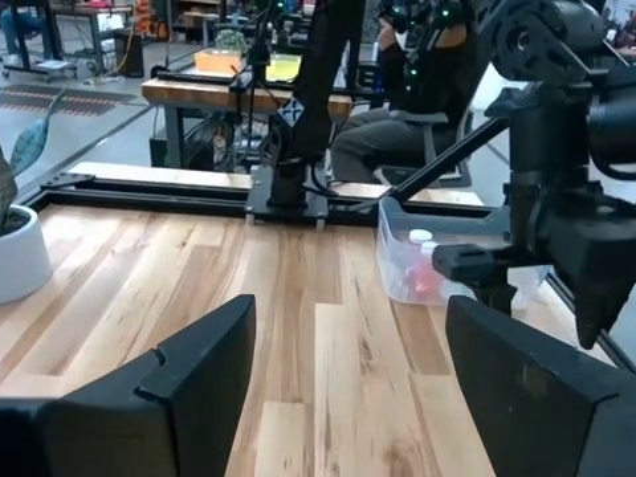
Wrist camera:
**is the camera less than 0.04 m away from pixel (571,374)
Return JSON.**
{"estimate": false}

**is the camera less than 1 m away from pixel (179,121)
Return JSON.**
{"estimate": false}

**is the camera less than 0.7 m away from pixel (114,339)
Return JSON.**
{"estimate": true}

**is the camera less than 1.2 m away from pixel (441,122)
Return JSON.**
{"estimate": false}

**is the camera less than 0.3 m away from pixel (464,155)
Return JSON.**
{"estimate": false}

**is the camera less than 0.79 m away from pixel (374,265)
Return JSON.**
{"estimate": true}

